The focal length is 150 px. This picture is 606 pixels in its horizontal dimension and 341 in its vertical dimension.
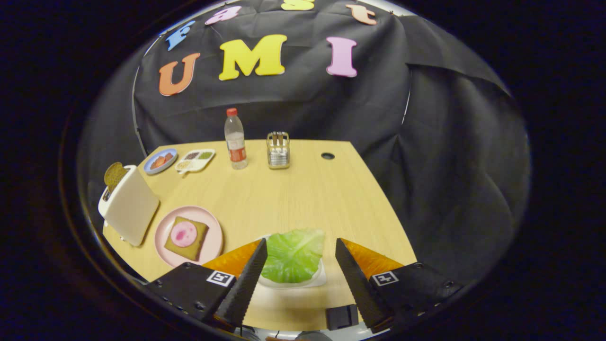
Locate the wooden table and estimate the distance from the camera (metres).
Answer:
(303, 199), 0.411 metres

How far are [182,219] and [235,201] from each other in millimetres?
171

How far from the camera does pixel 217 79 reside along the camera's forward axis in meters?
0.55

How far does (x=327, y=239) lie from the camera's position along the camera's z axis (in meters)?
0.31

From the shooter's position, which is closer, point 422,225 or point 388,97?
point 422,225

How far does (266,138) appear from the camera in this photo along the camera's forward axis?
2.698 feet

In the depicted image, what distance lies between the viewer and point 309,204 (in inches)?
15.63

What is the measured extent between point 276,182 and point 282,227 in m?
0.17

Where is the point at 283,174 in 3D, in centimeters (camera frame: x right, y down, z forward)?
(-7.8, 0.5, 49.2)

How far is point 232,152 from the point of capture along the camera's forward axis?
1.474ft

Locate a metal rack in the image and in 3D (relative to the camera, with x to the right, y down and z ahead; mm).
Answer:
[277,150], at (-92, -80, 465)

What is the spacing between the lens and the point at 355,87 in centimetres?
65.5

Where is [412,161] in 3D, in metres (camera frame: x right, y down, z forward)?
(0.553, -0.066, 0.666)

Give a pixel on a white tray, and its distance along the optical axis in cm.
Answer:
(318,280), 21.7 cm

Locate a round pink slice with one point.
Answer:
(184, 234)

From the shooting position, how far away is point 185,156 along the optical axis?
514 mm

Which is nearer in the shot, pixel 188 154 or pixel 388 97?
pixel 188 154

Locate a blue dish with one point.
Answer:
(160, 161)

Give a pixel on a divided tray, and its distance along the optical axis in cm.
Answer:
[195,159], 49.9 cm

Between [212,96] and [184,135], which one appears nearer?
[212,96]

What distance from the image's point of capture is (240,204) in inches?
14.74

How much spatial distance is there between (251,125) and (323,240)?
73.9 centimetres

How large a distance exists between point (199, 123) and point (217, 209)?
0.68 metres
